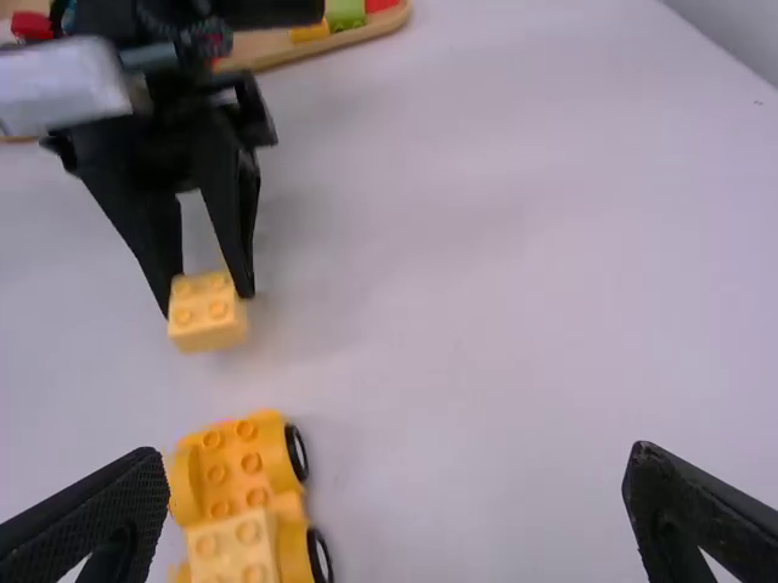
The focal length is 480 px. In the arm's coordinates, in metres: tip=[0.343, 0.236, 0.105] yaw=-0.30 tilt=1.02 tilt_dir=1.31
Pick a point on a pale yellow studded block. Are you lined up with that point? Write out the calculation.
Pale yellow studded block: pixel (207, 310)
Where the gripper would land if lowered vertically: (417, 543)
Error right in the picture: about -0.094 m
Error up in the picture: about 0.094 m
Picture right, in the arm's axes = (cos(yaw), sin(yaw)) = (cos(-0.30), sin(-0.30)) = (0.955, -0.296)
Picture up, in the arm's axes = (-sin(yaw), cos(yaw)) = (0.296, 0.955)
Move = error right * picture right + error up * picture up = -0.094 * (0.955, -0.296) + 0.094 * (0.296, 0.955) = (-0.062, 0.118) m
Target = tip + move = (0.343, 0.236) + (-0.062, 0.118) = (0.281, 0.354) m
Length of the move = sqrt((-0.062)^2 + 0.118^2) = 0.133 m
Lined up (within 0.02 m)? 0.133 >= 0.02, so no
